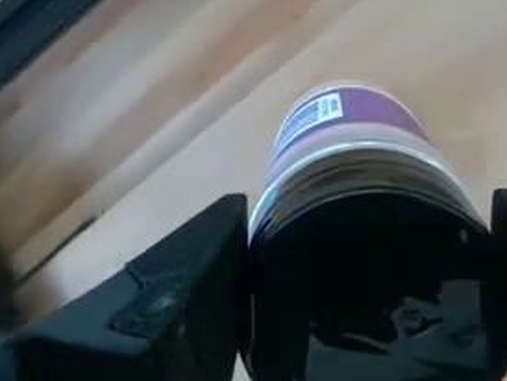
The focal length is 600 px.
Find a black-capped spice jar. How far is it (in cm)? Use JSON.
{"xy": [363, 261], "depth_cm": 8.7}
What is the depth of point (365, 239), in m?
0.087
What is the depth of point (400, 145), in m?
0.108
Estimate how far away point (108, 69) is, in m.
0.243
